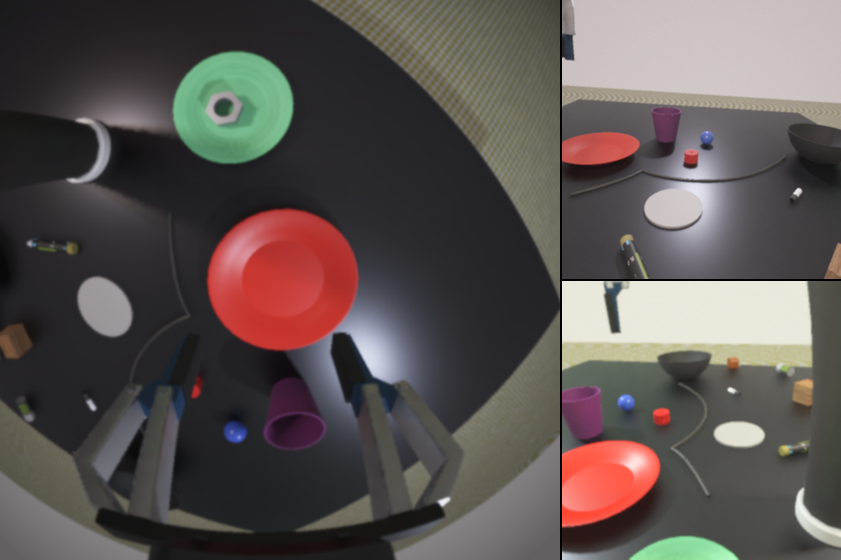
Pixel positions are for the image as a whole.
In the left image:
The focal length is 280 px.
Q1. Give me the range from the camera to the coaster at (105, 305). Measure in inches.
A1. Approximately 15.0 inches.

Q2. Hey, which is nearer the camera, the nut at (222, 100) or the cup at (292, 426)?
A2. I'd say the nut.

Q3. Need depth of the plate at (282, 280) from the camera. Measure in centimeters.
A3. Looks like 37.8 centimeters.

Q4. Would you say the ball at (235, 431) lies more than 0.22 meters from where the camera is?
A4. Yes.

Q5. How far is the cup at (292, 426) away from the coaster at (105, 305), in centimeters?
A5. approx 35.2 centimeters

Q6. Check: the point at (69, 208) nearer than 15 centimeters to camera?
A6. No.

